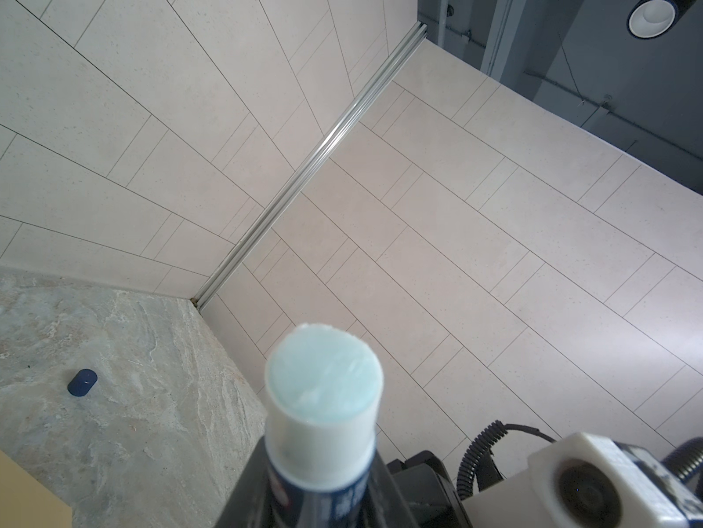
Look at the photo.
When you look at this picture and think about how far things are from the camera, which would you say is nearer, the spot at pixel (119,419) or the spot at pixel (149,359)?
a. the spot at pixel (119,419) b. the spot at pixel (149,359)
a. the spot at pixel (119,419)
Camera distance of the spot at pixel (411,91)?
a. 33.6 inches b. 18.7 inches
a. 33.6 inches
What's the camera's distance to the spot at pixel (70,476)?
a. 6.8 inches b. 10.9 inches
b. 10.9 inches
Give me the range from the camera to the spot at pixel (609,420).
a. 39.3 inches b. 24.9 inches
b. 24.9 inches
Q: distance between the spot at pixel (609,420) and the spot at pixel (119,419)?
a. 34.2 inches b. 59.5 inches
a. 34.2 inches
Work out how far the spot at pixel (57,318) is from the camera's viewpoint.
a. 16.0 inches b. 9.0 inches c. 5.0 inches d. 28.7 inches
a. 16.0 inches
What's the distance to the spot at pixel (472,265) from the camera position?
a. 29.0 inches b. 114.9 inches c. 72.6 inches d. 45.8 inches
a. 29.0 inches
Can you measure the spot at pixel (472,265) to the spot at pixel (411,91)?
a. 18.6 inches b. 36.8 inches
a. 18.6 inches
